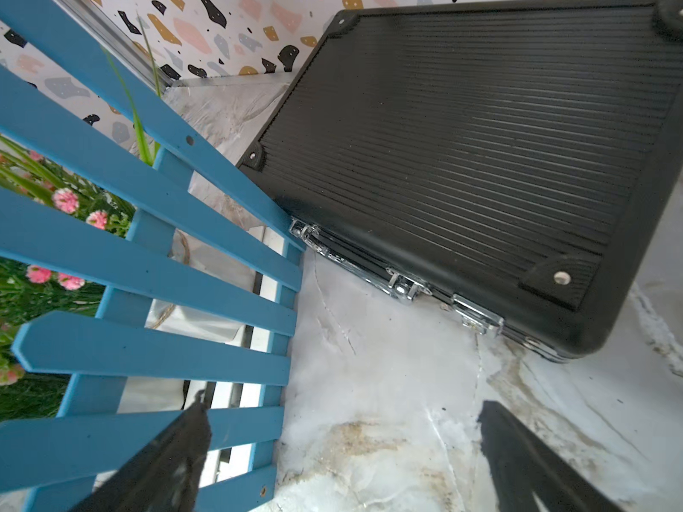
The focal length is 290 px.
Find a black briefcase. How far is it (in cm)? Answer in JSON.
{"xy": [474, 146], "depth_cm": 17.8}
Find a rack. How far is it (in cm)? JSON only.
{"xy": [154, 350], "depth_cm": 14.6}
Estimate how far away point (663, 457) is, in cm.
14.2
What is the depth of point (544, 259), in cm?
14.0
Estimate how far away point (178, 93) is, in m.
0.565
